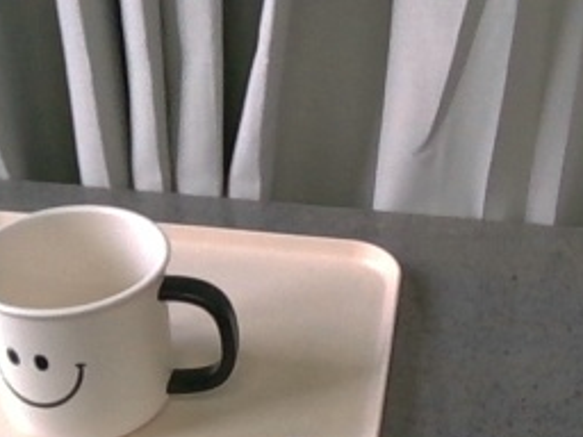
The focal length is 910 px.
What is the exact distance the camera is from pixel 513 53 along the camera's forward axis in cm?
54.5

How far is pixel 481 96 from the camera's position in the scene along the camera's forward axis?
57.0 centimetres

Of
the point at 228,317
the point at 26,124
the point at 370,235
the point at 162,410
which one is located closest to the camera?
the point at 228,317

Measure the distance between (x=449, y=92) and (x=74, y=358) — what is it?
294mm

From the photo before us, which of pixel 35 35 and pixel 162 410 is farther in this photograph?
pixel 35 35

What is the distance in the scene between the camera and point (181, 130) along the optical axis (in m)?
0.648

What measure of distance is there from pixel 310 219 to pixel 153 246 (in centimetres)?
21.3

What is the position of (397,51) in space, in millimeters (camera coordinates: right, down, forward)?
(66, -104, 571)

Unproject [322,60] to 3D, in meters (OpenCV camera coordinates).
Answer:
(0.021, -0.105, 0.608)

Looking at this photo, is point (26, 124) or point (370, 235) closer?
point (370, 235)

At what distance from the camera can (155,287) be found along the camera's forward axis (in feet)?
1.376

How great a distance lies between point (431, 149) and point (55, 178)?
0.306 metres

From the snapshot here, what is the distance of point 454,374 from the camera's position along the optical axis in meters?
0.493

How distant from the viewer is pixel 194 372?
1.526 ft

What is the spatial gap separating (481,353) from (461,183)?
0.148m

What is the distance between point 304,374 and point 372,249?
11.9cm

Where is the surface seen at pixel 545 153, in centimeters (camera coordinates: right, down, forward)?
(16.8, -4.3, 59.9)

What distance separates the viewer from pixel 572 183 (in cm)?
61.4

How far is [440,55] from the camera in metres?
0.555

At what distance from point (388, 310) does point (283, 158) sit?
0.162 metres

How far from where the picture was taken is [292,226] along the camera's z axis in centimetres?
63.4

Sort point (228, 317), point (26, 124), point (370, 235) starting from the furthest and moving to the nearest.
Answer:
point (26, 124)
point (370, 235)
point (228, 317)
